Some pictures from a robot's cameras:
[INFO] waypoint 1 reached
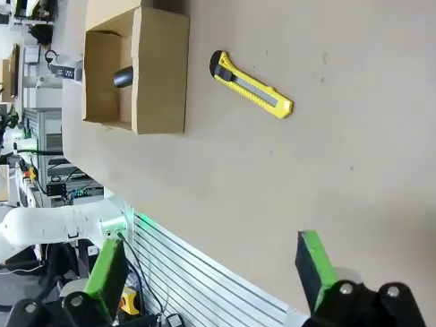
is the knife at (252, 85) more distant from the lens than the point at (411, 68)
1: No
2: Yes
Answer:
2
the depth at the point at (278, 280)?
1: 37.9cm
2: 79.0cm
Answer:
1
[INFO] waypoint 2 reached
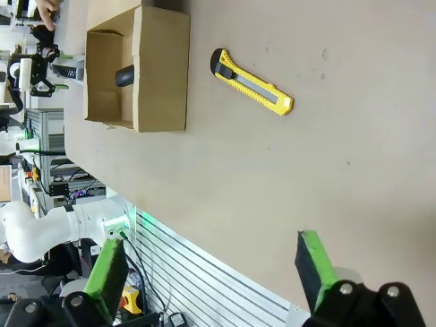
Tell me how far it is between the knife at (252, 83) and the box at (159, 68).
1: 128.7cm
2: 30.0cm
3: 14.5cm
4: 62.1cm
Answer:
3
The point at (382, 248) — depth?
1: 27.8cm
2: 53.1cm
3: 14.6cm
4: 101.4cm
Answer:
1
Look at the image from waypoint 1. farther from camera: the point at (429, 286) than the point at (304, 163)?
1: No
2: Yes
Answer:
1
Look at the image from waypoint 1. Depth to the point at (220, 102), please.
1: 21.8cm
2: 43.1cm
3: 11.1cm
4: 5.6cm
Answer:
2
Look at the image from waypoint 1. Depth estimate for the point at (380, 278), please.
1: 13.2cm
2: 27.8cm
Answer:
2
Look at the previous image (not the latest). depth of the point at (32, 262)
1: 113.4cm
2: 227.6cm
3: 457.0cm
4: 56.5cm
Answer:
2
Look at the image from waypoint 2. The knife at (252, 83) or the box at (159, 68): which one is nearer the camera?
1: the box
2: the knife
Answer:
2
